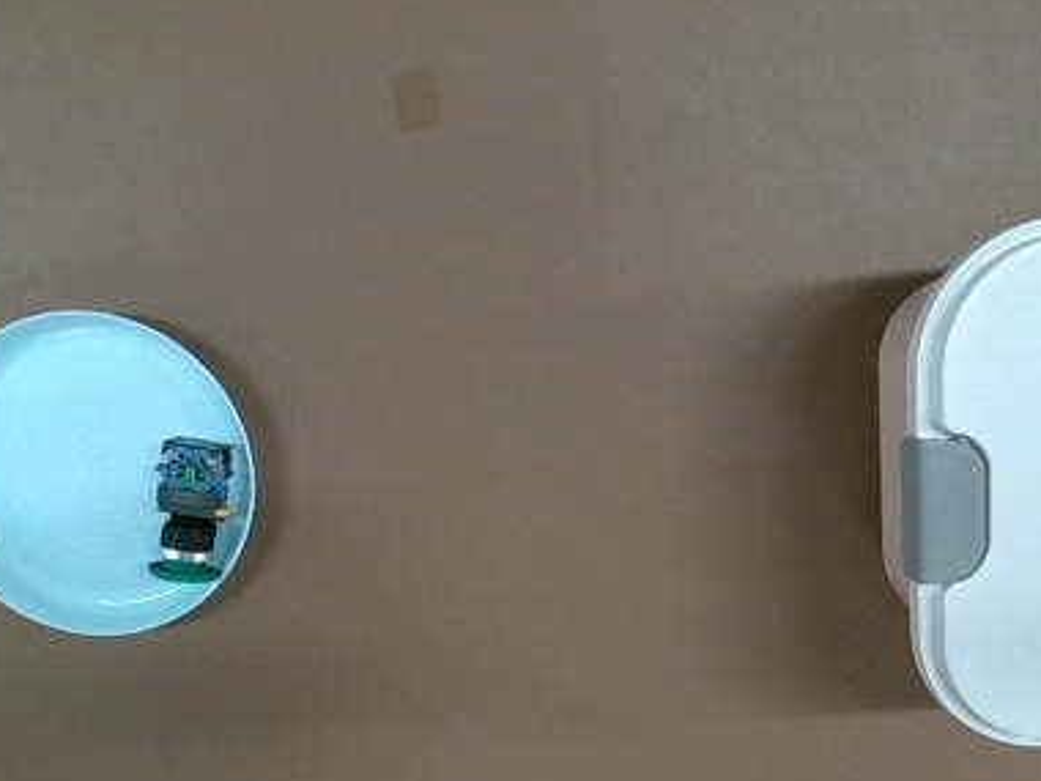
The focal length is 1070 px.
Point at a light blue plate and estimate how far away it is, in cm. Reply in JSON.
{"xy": [53, 417], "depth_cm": 60.4}
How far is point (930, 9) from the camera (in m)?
0.56
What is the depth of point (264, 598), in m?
0.63
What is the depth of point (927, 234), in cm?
58.6
